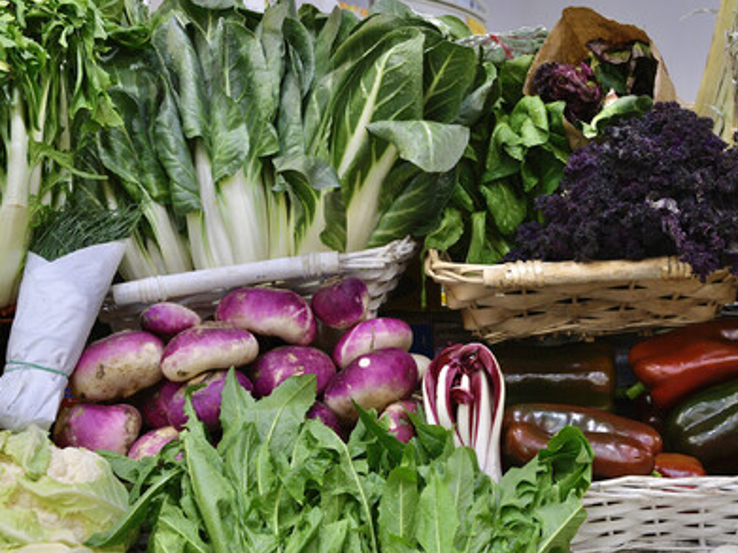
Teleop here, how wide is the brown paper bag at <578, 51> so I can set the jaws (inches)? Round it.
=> 6 inches
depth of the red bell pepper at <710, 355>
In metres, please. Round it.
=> 1.13 metres
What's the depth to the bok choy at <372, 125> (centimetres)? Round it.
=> 107 centimetres
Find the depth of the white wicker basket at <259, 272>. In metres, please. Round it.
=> 1.07 metres
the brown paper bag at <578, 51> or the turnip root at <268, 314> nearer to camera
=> the turnip root
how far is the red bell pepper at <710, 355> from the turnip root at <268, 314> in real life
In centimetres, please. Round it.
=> 46 centimetres
